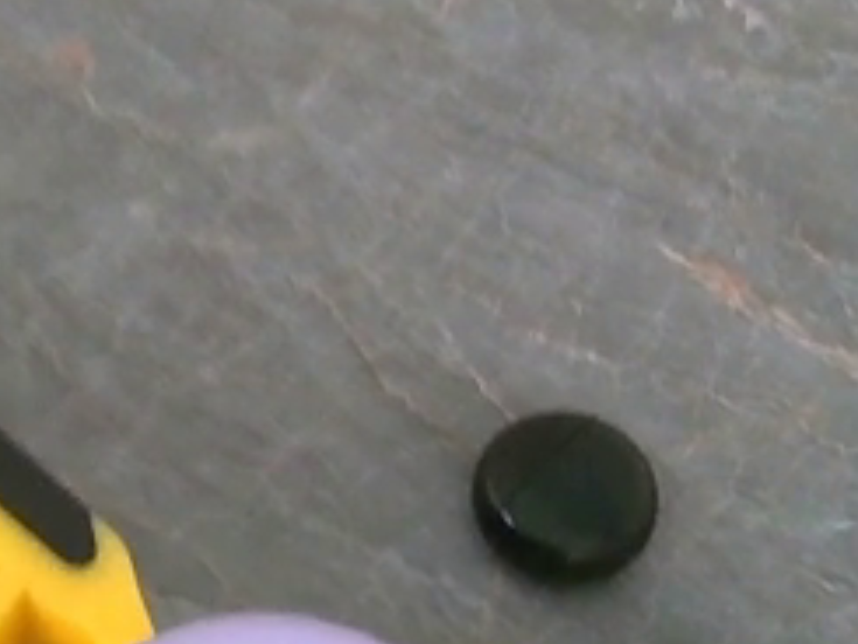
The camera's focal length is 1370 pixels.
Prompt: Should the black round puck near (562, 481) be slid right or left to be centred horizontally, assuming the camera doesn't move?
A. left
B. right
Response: A.

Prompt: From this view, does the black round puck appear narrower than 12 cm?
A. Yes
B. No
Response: A.

